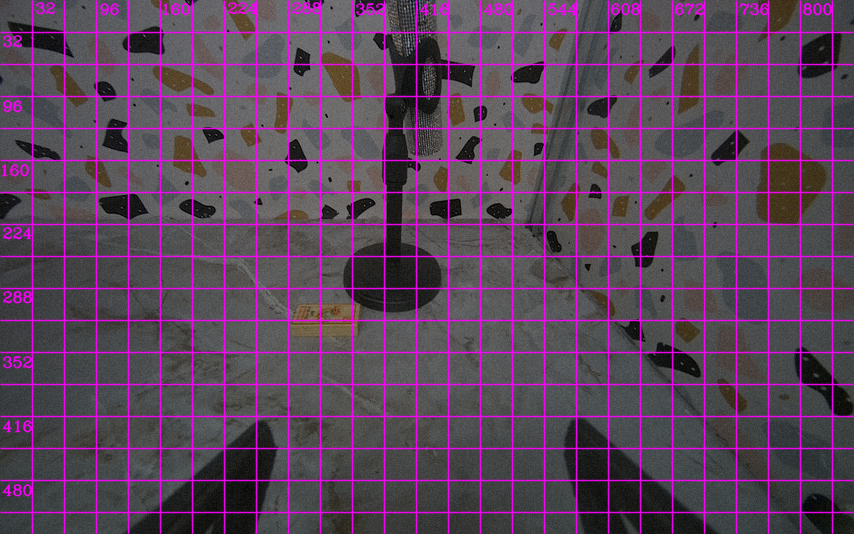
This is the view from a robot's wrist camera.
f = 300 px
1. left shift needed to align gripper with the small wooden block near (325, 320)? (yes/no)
yes
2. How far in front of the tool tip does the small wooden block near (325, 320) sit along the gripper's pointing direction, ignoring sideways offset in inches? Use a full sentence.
The approach-axis offset between the TCP and the small wooden block near (325, 320) is 6.4 in.
